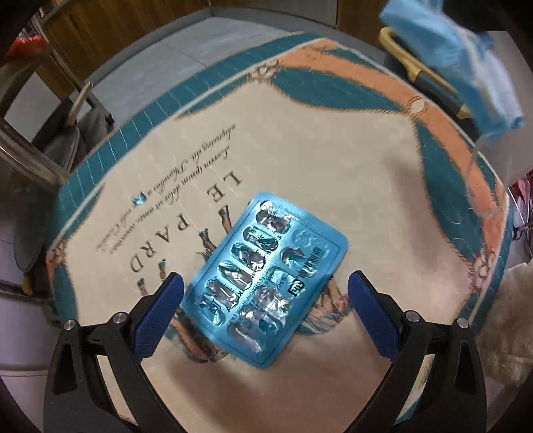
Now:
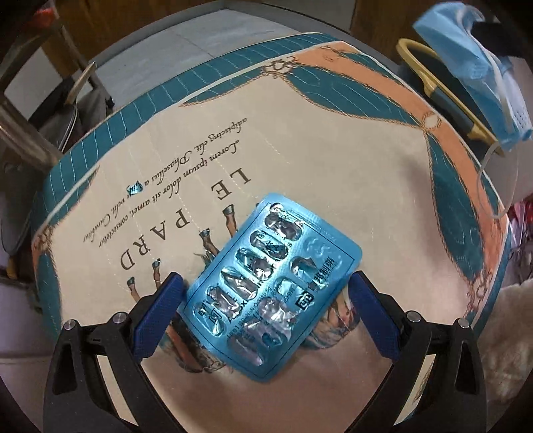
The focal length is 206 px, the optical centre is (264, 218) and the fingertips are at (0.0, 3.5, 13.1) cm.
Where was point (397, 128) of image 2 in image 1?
[382, 117]
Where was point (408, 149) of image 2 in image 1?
[394, 136]
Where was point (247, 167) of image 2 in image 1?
[238, 170]
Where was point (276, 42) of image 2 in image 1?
[260, 48]
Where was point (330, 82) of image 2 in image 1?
[313, 80]
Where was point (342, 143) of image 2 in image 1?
[327, 138]
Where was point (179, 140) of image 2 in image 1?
[176, 150]
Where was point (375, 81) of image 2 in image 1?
[359, 73]
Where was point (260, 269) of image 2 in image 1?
[254, 261]
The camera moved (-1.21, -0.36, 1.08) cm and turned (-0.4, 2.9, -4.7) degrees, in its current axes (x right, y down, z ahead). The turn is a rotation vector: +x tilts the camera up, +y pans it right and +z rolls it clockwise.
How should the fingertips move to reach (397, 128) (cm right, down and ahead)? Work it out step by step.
Match in image 1: (382, 117)
Lens distortion: too large to triangulate
Depth: about 14.6 cm
Right of the camera: about 12.2 cm
Down from the camera: about -8.2 cm
From the fingertips = (right, down, depth) - fingertips = (12.2, -8.2, 14.6) - (0.0, 3.5, 13.1) = (12.2, -11.7, 1.5) cm
Between the fingers? no
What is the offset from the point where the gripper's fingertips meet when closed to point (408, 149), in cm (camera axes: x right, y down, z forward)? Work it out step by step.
Match in image 1: (394, 136)
Lens distortion: too large to triangulate
Depth: about 13.9 cm
Right of the camera: about 12.5 cm
Down from the camera: about -6.1 cm
From the fingertips = (right, down, depth) - fingertips = (12.5, -6.1, 13.9) - (0.0, 3.5, 13.1) = (12.5, -9.6, 0.8) cm
Between the fingers? no
